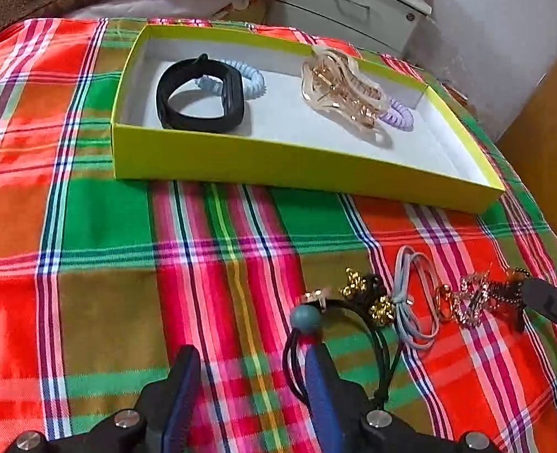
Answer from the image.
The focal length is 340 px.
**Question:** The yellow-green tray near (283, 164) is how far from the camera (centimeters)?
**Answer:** It's about 17.3cm away.

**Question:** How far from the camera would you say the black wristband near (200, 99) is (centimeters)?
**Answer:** Estimated at 22.0cm.

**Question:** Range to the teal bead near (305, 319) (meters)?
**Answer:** It's about 0.135m away.

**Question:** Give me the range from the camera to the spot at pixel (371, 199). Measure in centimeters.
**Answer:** Looks like 21.4cm.

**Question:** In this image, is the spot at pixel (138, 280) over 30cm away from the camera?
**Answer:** no

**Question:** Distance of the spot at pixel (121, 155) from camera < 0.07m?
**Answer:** no

